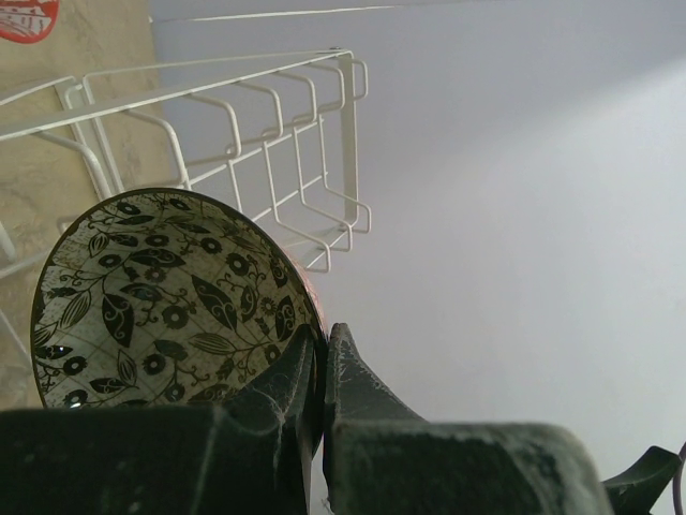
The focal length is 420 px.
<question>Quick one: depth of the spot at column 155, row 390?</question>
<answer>17.0 cm</answer>
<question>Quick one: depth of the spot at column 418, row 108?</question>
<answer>63.5 cm</answer>
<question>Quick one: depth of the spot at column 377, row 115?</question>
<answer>62.6 cm</answer>
